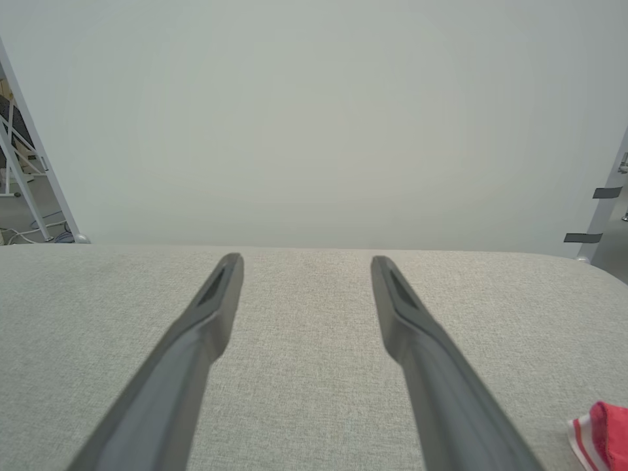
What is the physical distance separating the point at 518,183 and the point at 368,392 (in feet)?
1.711

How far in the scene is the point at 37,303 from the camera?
36.6 cm

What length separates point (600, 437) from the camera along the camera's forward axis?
20.4 cm

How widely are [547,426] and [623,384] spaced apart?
92mm

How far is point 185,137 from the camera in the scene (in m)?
0.644

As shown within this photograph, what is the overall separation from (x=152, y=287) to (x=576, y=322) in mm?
469

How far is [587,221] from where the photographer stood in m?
0.618

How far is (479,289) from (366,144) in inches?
13.09

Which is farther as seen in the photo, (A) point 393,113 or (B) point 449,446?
(A) point 393,113

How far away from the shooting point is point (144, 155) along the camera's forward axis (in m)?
0.678

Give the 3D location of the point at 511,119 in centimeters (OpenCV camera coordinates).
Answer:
(33.0, -19.4, 54.8)

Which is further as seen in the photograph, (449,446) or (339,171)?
(339,171)

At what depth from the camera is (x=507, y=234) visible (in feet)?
2.134

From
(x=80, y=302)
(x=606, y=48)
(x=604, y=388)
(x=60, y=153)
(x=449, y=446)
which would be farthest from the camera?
(x=60, y=153)

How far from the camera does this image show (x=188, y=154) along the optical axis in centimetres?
66.2

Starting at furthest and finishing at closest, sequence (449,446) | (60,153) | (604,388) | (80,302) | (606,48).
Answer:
(60,153) > (606,48) > (80,302) > (604,388) > (449,446)

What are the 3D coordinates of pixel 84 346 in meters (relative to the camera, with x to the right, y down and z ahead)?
(-0.229, 0.111, 0.302)

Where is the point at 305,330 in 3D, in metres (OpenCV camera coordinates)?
(-0.008, 0.094, 0.318)

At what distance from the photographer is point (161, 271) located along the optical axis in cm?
42.4

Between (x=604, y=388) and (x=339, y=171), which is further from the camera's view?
(x=339, y=171)

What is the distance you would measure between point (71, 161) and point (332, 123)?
2.043 feet

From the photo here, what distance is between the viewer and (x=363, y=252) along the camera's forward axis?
472 millimetres

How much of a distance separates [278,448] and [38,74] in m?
0.843
